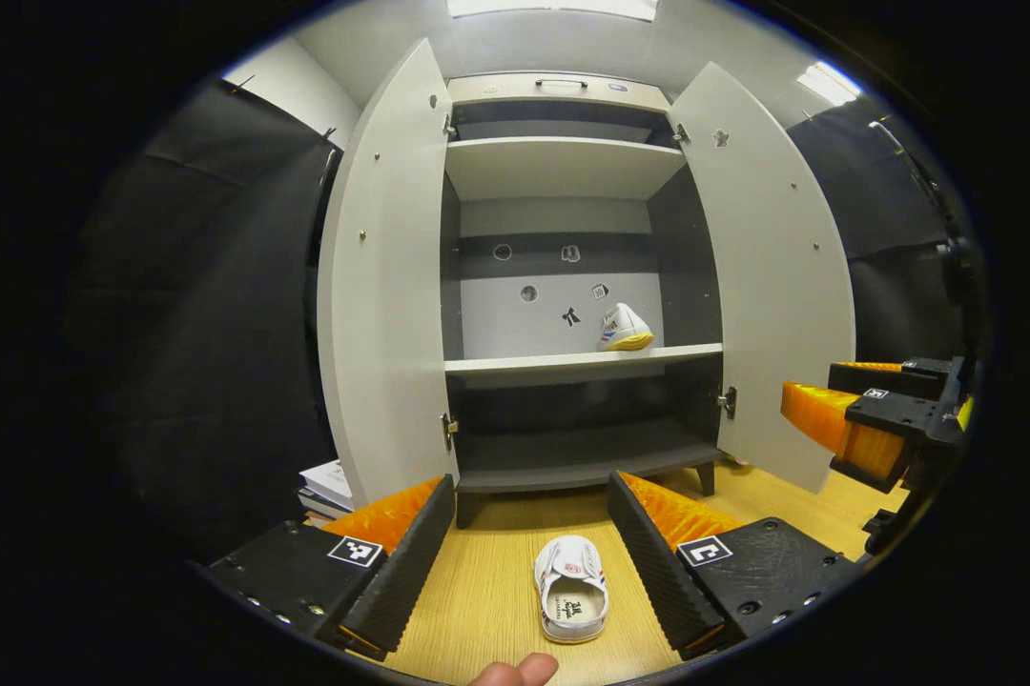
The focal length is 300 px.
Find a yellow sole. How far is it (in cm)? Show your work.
Position in the image: (642, 339)
Edge pixels: (607, 349), (655, 337)
Apparent span = sqrt((655 - 607)^2 + (349 - 337)^2) = 49 px
True span: about 7.0 cm
Depth = focal length * true span / apparent span = 300 * 7.0 / 49 = 42.9 cm
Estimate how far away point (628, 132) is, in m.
0.518
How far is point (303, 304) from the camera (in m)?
0.651
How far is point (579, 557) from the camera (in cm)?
29.1
